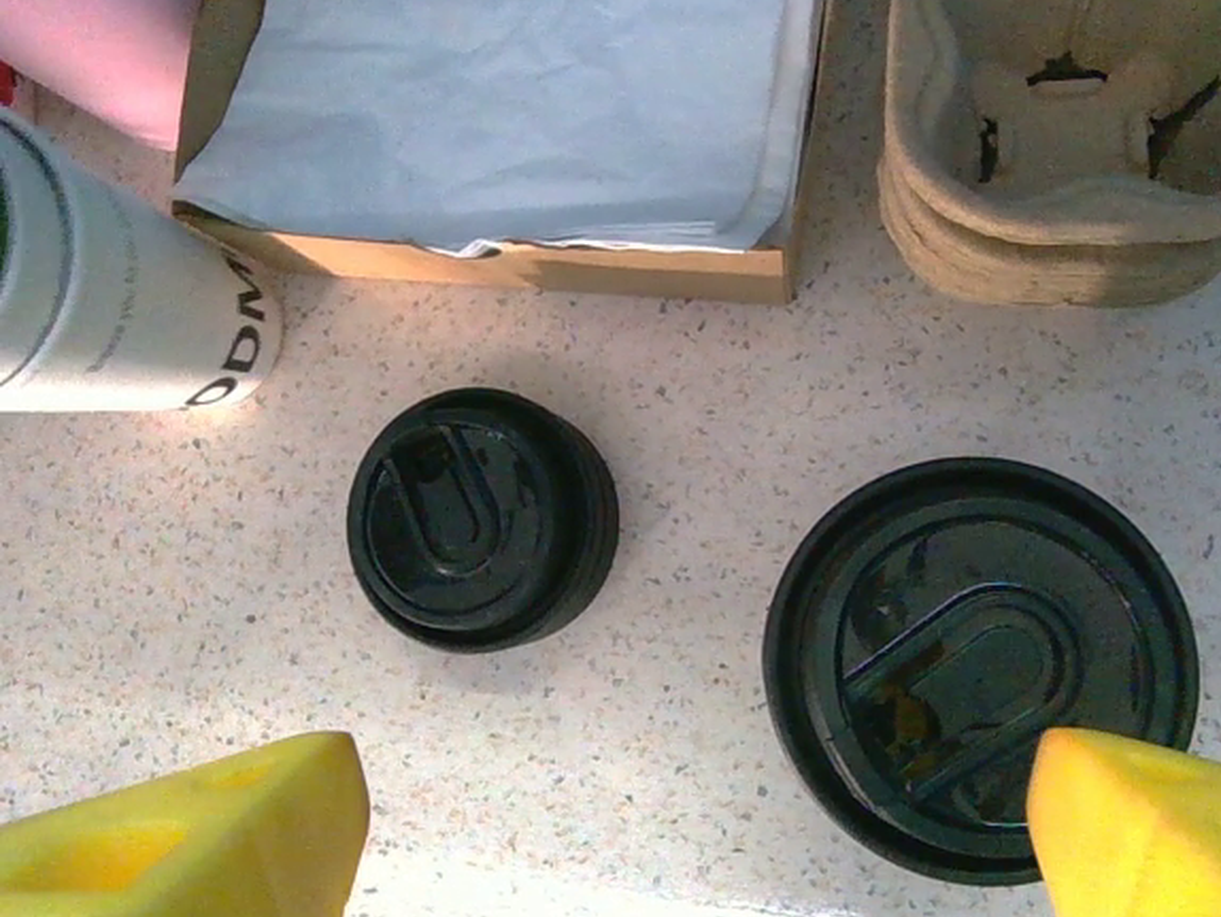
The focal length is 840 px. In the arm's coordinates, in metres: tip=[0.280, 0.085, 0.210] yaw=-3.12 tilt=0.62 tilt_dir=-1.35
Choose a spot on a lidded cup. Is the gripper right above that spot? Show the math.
Lidded cup: pixel (979, 660)
Where the gripper would land: (773, 648)
Error right in the image ≈ 0.046 m
Error up in the image ≈ 0.006 m
Image right, in the arm's axes = (cos(yaw), sin(yaw)) = (cos(-3.12), sin(-3.12)) = (-1.000, -0.022)
Image up, in the arm's axes = (-sin(yaw), cos(yaw)) = (0.022, -1.000)
Move = error right × image right + error up × image up = 0.046 × (-1.000, -0.022) + 0.006 × (0.022, -1.000) = (-0.046, -0.007) m
Goal = tip + move = (0.280, 0.085) + (-0.046, -0.007) = (0.234, 0.078) m
Distance to move = √((-0.046)² + (-0.007)²) = 0.047 m
Lined up (within 0.02 m)? 0.047 ≥ 0.02, so no
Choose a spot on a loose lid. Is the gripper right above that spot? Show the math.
Loose lid: pixel (483, 518)
Where the gripper would land: (773, 648)
Error right in the image ≈ -0.088 m
Error up in the image ≈ 0.044 m
Image right, in the arm's axes = (cos(yaw), sin(yaw)) = (cos(-3.12), sin(-3.12)) = (-1.000, -0.022)
Image up, in the arm's axes = (-sin(yaw), cos(yaw)) = (0.022, -1.000)
Move = error right × image right + error up × image up = -0.088 × (-1.000, -0.022) + 0.044 × (0.022, -1.000) = (0.089, -0.042) m
Goal = tip + move = (0.280, 0.085) + (0.089, -0.042) = (0.369, 0.043) m
Distance to move = √(0.089² + (-0.042)²) = 0.098 m
Lined up (within 0.02 m)? 0.098 ≥ 0.02, so no
